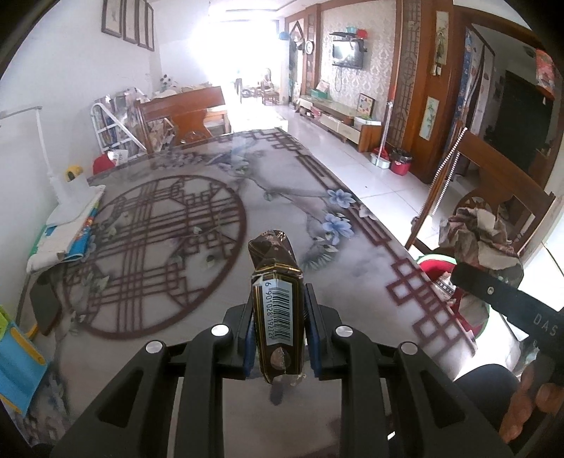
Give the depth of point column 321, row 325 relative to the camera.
approximately 8.1 cm

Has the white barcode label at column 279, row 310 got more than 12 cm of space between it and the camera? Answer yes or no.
no

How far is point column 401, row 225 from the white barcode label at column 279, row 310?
approximately 170.8 cm

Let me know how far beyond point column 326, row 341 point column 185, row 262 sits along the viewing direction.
approximately 24.5 cm

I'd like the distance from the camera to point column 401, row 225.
approximately 150.9 cm

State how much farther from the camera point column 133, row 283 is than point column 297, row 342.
approximately 19.9 cm

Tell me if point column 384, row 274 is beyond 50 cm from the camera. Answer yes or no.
no

